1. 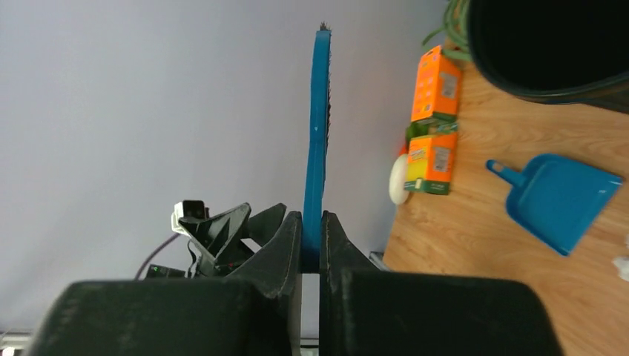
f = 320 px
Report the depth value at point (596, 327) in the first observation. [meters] 0.397 m
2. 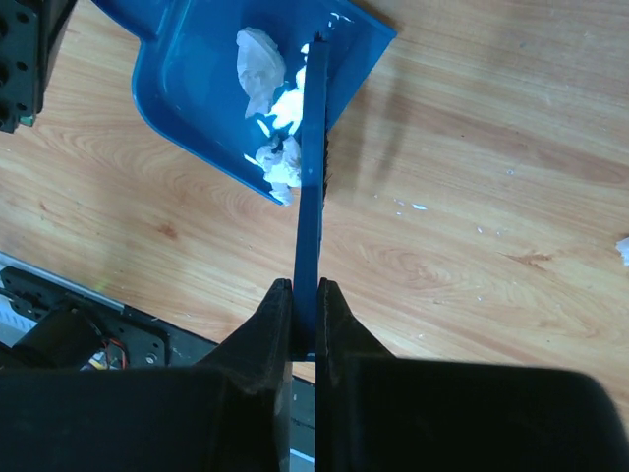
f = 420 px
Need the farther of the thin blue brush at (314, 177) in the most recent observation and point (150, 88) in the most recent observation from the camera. point (150, 88) in the most recent observation
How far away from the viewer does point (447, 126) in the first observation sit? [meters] 0.694 m
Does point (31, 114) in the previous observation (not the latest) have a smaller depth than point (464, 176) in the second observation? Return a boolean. false
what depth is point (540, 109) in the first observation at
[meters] 0.518 m
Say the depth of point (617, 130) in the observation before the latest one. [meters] 0.414 m
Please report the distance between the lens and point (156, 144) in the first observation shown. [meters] 0.711 m
